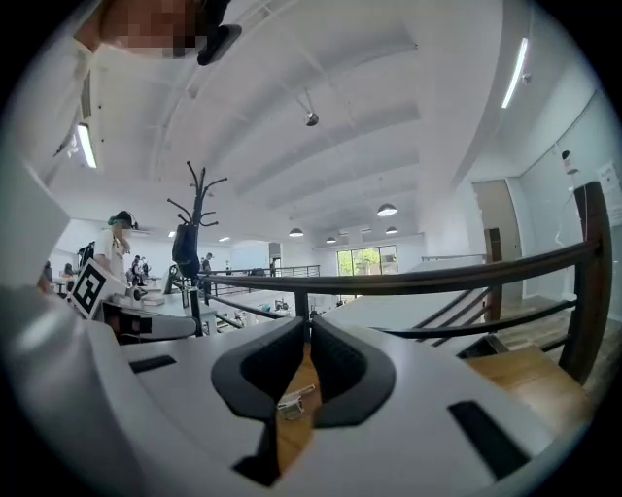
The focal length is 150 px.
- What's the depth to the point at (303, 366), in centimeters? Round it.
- Somewhere near 44 cm.
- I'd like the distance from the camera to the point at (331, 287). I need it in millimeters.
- It's roughly 614 mm from the lens.
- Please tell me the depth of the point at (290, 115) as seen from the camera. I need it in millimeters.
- About 2186 mm.
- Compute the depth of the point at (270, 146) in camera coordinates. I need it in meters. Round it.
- I'd estimate 2.90 m.
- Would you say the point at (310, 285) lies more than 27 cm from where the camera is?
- yes
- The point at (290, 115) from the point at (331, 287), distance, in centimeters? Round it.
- Around 307 cm.
